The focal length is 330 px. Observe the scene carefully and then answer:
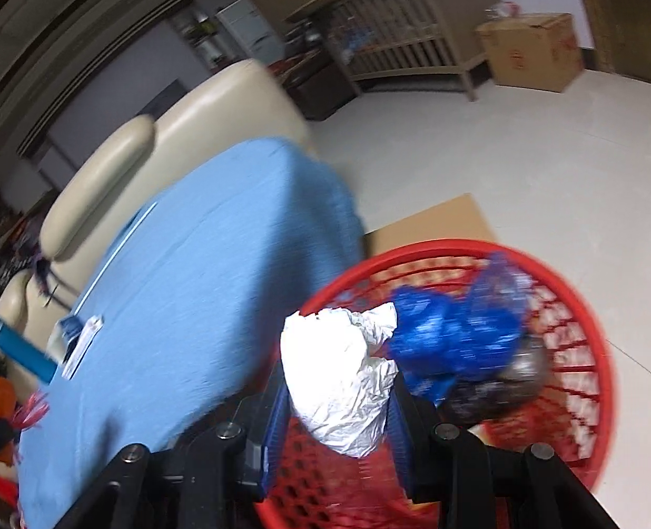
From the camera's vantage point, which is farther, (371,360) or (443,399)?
(443,399)

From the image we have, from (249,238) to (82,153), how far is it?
4.953 metres

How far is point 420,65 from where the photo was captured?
5.465ft

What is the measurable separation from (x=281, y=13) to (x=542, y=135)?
3643mm

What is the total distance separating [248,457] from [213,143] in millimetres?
919

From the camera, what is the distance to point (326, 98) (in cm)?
246.5

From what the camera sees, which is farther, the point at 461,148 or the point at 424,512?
the point at 461,148

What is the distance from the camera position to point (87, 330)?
0.417 m

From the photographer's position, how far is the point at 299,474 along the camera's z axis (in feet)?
0.659

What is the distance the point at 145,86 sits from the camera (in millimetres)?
3583

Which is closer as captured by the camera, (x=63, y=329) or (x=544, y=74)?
(x=63, y=329)

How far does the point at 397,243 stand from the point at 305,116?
8.501 feet

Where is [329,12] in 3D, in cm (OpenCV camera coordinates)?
(2.1, -179.5, 179.7)

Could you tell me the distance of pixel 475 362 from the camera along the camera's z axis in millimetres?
189

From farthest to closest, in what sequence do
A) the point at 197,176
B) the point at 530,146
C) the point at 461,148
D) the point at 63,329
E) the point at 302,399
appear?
the point at 461,148 → the point at 530,146 → the point at 197,176 → the point at 63,329 → the point at 302,399

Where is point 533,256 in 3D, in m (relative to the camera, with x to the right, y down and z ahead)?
(0.589, -0.031, 0.785)

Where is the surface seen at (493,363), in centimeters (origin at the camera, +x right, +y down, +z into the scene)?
(10.9, 6.3, 18.3)

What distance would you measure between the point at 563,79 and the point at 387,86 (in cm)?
140.7

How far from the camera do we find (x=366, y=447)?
0.099 m

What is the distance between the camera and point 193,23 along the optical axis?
11.447 feet

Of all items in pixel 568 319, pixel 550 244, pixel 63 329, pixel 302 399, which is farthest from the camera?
pixel 550 244

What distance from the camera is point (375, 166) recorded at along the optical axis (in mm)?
1571
